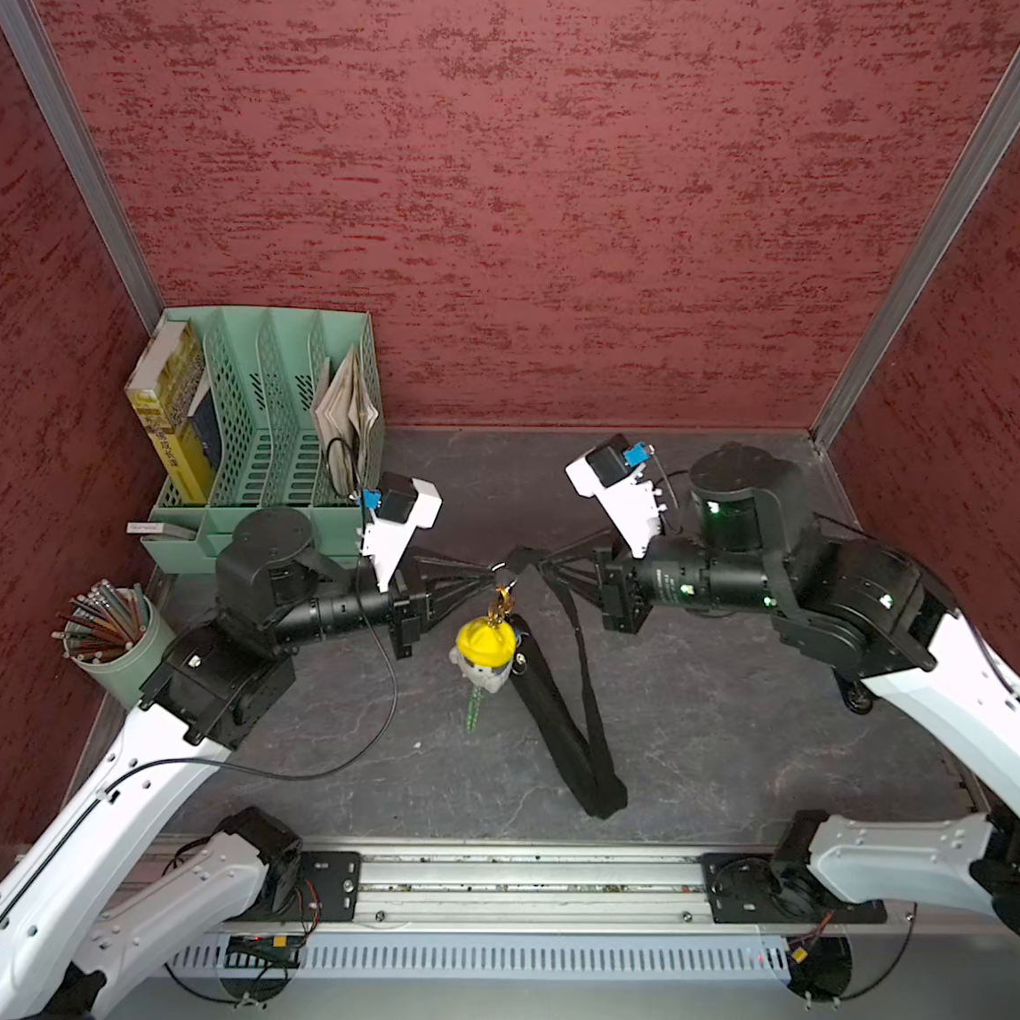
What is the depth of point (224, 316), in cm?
104.7
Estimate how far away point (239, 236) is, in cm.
96.8
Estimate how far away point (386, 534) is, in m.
0.515
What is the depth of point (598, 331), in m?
1.093
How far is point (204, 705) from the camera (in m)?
0.455
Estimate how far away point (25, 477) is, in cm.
78.1
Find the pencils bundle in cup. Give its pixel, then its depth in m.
(102, 622), 0.827 m
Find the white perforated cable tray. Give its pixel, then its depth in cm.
(756, 954), 72.5 cm
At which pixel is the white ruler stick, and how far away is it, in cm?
(139, 527), 86.7 cm
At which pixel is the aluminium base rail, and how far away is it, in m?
(246, 888), 0.617 m
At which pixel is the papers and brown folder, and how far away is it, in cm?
(345, 413), 94.1 cm
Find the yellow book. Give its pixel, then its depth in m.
(164, 383), 0.934 m
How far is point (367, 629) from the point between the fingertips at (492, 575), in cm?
12.1
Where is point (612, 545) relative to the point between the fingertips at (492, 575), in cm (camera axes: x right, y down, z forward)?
9.5, -3.4, -7.5
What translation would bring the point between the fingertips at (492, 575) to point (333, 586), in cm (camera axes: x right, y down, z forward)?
-13.1, 0.1, -6.0
